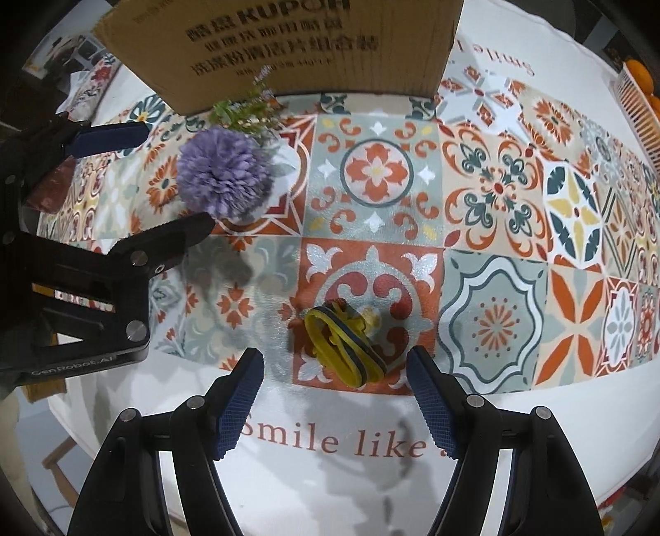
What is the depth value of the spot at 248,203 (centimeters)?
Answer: approx. 14.7 cm
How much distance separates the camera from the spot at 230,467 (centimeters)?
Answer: approx. 17.2 cm
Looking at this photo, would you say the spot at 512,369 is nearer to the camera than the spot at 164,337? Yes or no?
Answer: yes
